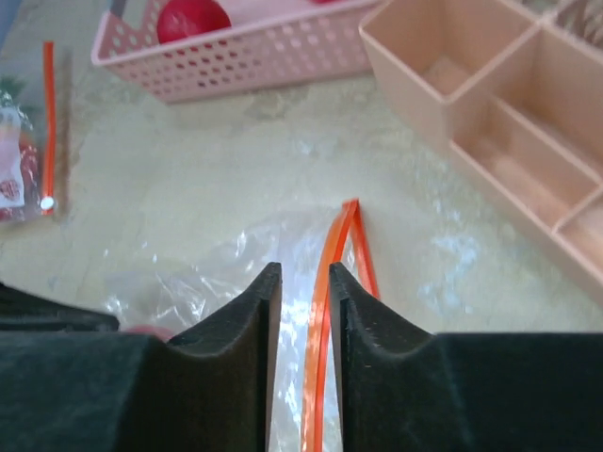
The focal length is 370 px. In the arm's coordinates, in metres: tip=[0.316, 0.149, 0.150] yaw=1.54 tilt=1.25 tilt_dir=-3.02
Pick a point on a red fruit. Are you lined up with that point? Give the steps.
Red fruit: at (183, 19)
Where the gripper would land if lowered vertically: (383, 307)
Offset right in the picture ~ -0.147 m
Offset up in the picture ~ 0.256 m
Picture right, in the arm's axes = (cos(yaw), sin(yaw)) = (cos(1.54), sin(1.54)) = (0.031, 1.000)
Picture up, in the arm's axes = (-sin(yaw), cos(yaw)) = (-1.000, 0.031)
Move = offset right * picture right + offset up * picture up = -0.147 * (0.031, 1.000) + 0.256 * (-1.000, 0.031) = (-0.261, -0.139) m
Goal = tip + move = (0.316, 0.149) + (-0.261, -0.139) = (0.055, 0.010) m
Length of the move = sqrt((-0.261)**2 + (-0.139)**2) = 0.296 m
Lined up (within 0.02 m)? 0.296 >= 0.02, so no
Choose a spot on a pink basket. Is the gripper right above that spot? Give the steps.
Pink basket: at (281, 41)
Where the gripper would land if lowered vertically: (383, 307)
Offset right in the picture ~ -0.053 m
Offset up in the picture ~ 0.204 m
Picture right, in the arm's axes = (cos(yaw), sin(yaw)) = (cos(1.54), sin(1.54)) = (0.031, 1.000)
Picture up, in the arm's axes = (-sin(yaw), cos(yaw)) = (-1.000, 0.031)
Move = offset right * picture right + offset up * picture up = -0.053 * (0.031, 1.000) + 0.204 * (-1.000, 0.031) = (-0.206, -0.047) m
Goal = tip + move = (0.316, 0.149) + (-0.206, -0.047) = (0.110, 0.102) m
Length of the move = sqrt((-0.206)**2 + (-0.047)**2) = 0.211 m
Lined up (within 0.02 m)? 0.211 >= 0.02, so no
